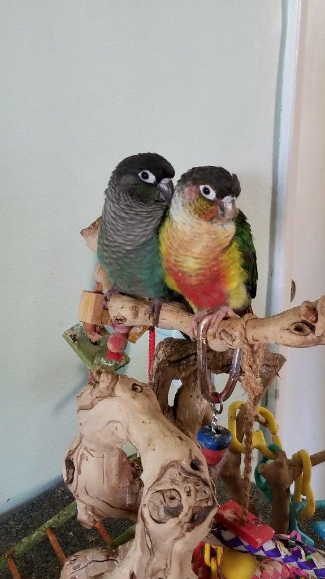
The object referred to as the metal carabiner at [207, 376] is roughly 7.0 centimetres long.
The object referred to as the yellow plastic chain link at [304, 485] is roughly 6.3 centimetres long.
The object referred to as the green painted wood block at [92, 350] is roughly 6.2 centimetres long.
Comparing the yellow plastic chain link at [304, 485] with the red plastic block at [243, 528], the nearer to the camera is the red plastic block.
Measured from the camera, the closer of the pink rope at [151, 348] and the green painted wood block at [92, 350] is the pink rope.
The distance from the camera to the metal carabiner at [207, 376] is 40.5 centimetres.
